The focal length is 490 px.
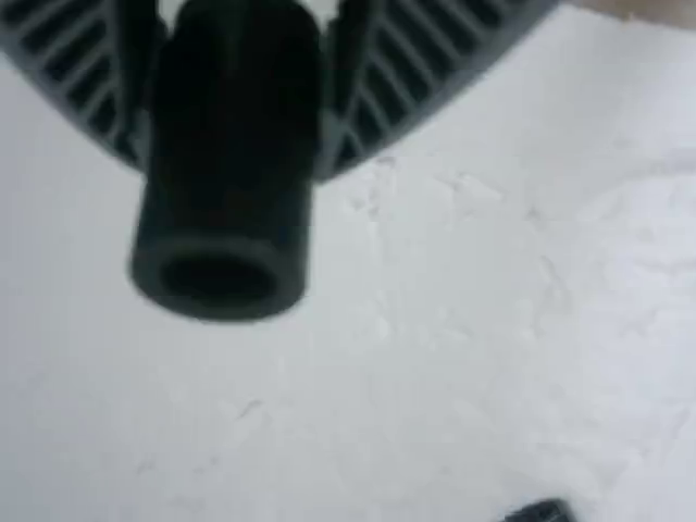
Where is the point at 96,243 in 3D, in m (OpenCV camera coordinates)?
(-0.133, -0.009, 0.249)

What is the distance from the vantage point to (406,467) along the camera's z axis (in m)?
0.25

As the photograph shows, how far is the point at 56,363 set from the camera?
0.816ft

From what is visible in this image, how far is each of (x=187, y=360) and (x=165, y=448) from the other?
4.5 centimetres

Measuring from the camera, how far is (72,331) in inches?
9.80

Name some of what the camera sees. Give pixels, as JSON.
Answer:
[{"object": "black sleeve", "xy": [228, 173]}]

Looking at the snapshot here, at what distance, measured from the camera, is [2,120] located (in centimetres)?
24.6

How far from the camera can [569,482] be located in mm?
247

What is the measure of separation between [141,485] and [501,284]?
208mm

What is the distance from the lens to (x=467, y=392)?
9.81 inches

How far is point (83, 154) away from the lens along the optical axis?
248 mm

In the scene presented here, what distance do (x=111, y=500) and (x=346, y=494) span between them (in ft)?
0.39

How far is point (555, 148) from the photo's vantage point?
250 mm

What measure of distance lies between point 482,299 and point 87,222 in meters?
0.20

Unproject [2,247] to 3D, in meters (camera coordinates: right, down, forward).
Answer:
(-0.180, -0.007, 0.248)
